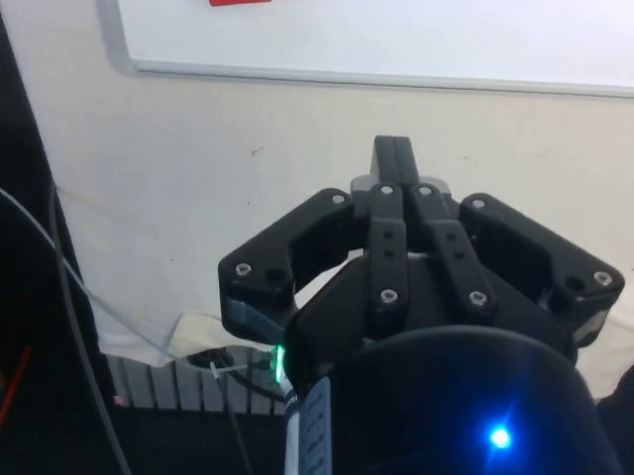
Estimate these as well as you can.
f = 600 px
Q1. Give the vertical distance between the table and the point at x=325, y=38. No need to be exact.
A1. Its height is 0 mm.

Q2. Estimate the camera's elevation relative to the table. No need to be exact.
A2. The camera is at 526 mm.

